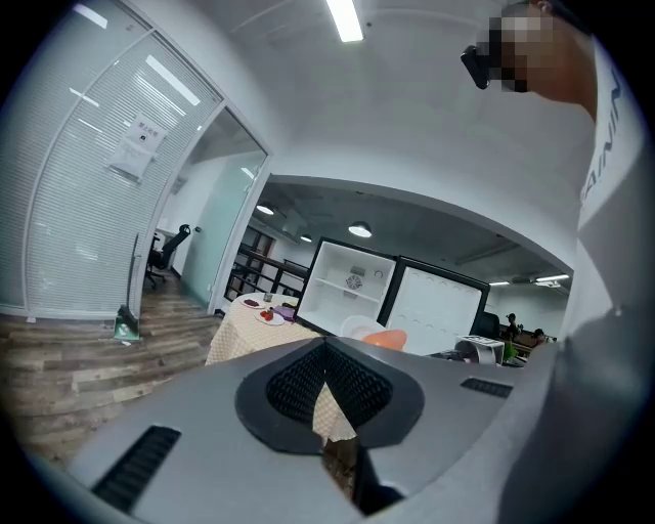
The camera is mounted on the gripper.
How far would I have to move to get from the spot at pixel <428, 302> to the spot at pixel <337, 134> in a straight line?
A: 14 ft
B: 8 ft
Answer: B
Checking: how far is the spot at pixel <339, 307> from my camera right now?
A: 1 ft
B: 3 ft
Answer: B
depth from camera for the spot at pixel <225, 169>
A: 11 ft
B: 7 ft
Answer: B
